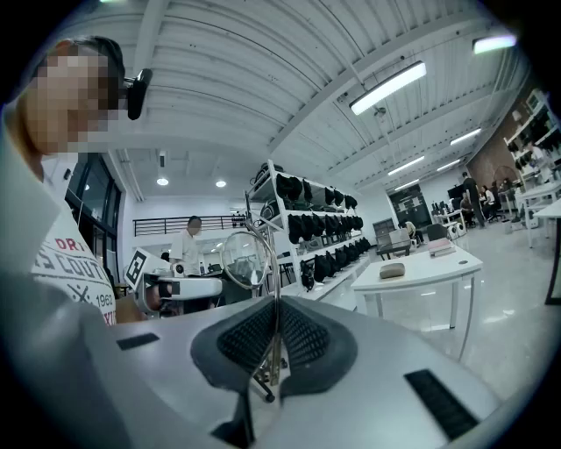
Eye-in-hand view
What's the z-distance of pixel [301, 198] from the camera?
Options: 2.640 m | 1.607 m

1.607 m

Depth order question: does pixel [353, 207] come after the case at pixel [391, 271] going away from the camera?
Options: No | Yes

Yes

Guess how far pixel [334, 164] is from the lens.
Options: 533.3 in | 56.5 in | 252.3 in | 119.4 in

119.4 in

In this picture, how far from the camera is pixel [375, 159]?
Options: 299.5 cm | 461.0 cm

299.5 cm

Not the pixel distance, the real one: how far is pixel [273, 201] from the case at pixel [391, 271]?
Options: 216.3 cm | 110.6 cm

110.6 cm

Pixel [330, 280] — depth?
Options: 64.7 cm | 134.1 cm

134.1 cm

